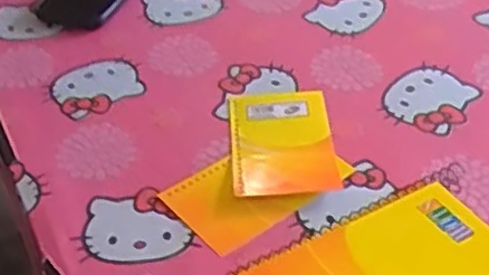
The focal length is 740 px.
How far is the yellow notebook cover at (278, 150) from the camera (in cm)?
59.5
